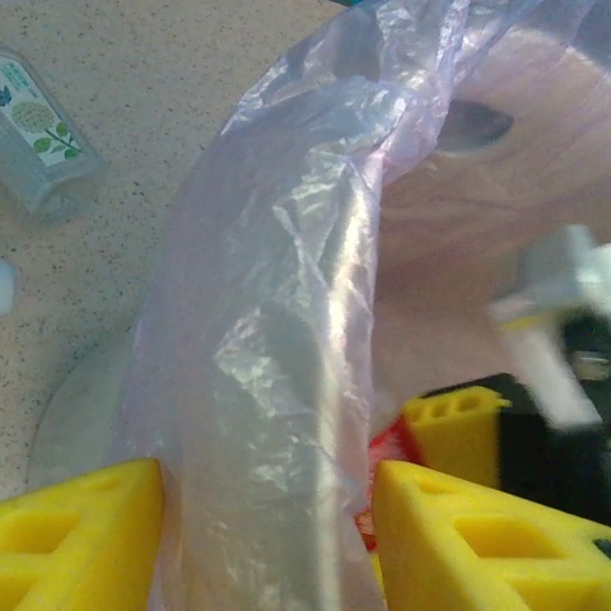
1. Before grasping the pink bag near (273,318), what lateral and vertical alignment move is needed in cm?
0.1 centimetres to the right / 4.2 centimetres up
